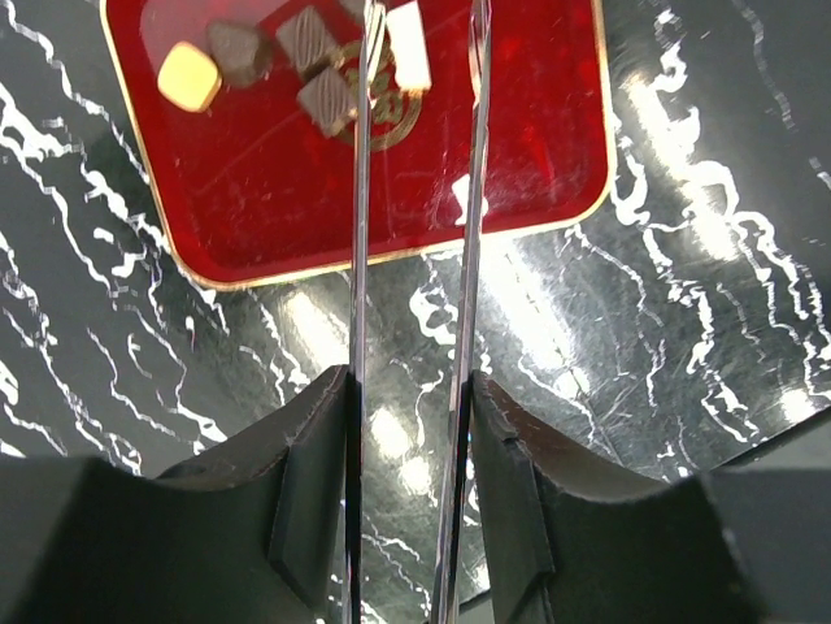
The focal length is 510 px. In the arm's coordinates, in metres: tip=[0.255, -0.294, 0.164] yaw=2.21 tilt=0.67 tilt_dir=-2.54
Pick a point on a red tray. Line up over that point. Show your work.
Red tray: at (252, 187)
Spot straight below the gripper: (405, 298)
Gap right in the image ≈ -0.085 m
Gap up in the image ≈ 0.062 m
Image right, in the arm's axes = (cos(yaw), sin(yaw)) = (cos(2.21), sin(2.21)) = (-0.597, 0.803)
Image up, in the arm's axes = (-sin(yaw), cos(yaw)) = (-0.803, -0.597)
Move = gap right × image right + gap up × image up = -0.085 × (-0.597, 0.803) + 0.062 × (-0.803, -0.597) = (0.001, -0.105) m
Target = tip + move = (0.255, -0.294) + (0.001, -0.105) = (0.256, -0.399) m
Length of the move = √(0.001² + (-0.105)²) = 0.105 m
Lined up already (within 0.02 m)? 0.105 ≥ 0.02, so no
